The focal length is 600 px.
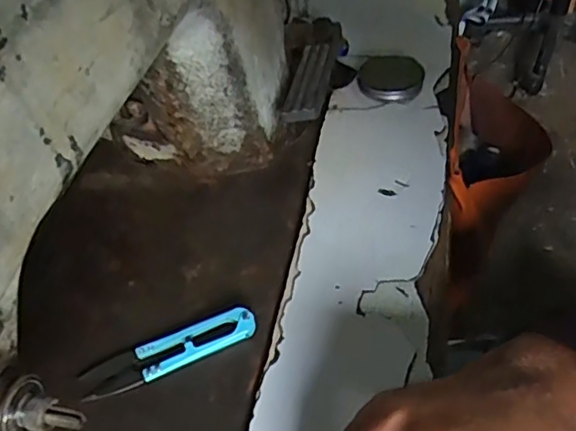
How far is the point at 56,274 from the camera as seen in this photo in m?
0.397

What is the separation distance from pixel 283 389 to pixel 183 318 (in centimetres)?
8.5

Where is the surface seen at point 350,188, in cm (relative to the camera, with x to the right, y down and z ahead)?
(4.5, -1.9, 43.0)

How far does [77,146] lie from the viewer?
0.231 metres

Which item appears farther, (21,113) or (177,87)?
(177,87)

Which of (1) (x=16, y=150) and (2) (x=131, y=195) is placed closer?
(1) (x=16, y=150)

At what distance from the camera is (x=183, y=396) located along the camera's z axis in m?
0.339

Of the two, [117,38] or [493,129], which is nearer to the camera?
[117,38]

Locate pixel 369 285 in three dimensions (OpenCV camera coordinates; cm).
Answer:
(5.1, 4.4, 37.4)

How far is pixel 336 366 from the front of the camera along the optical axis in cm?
34.0

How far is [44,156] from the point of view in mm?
214

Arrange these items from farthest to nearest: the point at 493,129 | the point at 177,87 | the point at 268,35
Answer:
1. the point at 493,129
2. the point at 268,35
3. the point at 177,87

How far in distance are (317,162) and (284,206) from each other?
0.143 ft

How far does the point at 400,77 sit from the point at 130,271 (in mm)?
259

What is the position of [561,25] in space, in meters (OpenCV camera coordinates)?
(0.801, -0.556, 1.742)

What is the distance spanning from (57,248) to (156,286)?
0.231 ft

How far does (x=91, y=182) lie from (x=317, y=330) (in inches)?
8.54

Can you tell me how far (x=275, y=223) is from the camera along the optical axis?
426mm

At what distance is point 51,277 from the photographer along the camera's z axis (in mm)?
394

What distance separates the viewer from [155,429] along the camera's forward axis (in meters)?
0.328

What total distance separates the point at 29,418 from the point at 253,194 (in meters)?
0.267

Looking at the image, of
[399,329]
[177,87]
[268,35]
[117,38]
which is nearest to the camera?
[117,38]

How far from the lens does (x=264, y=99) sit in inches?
17.19
